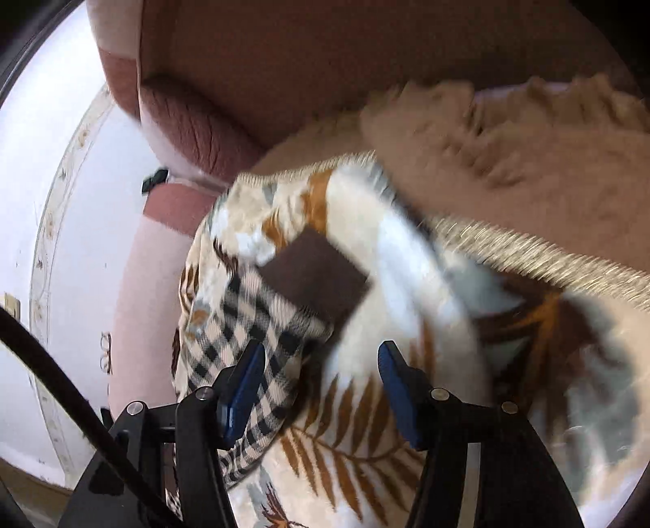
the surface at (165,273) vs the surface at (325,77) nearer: the surface at (325,77)
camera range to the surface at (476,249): 4.1in
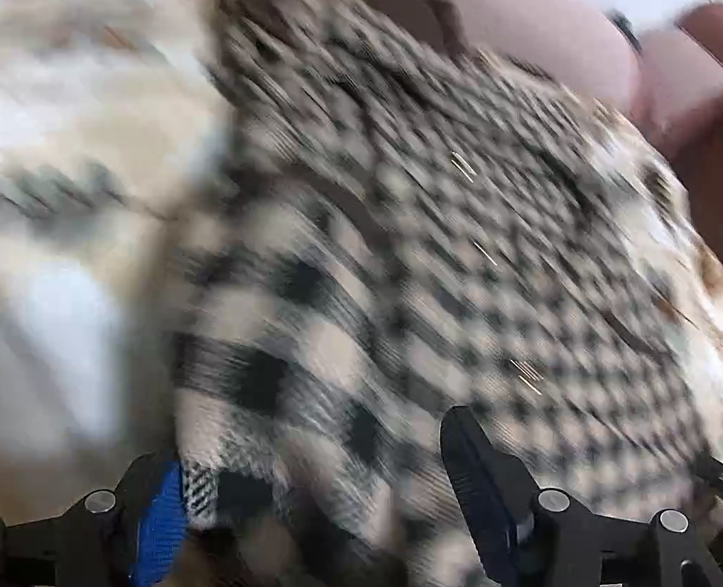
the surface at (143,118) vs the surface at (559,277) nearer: the surface at (143,118)
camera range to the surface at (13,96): 6.5in
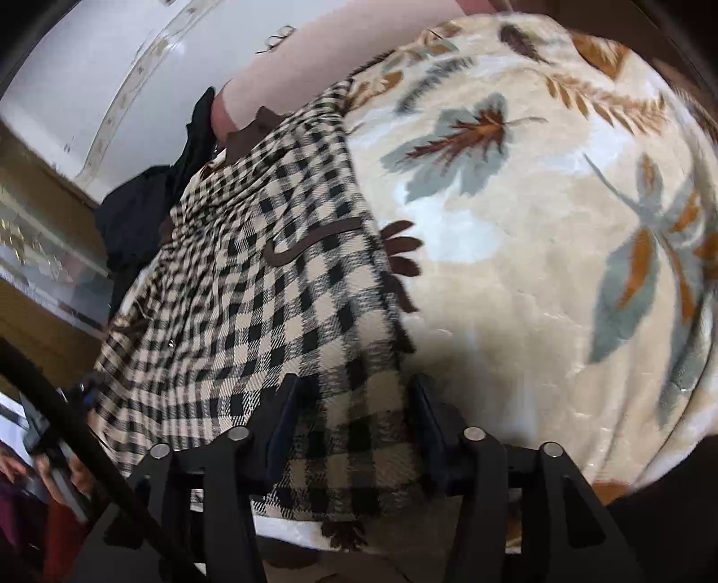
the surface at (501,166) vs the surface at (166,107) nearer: the surface at (501,166)
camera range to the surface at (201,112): 22.2in
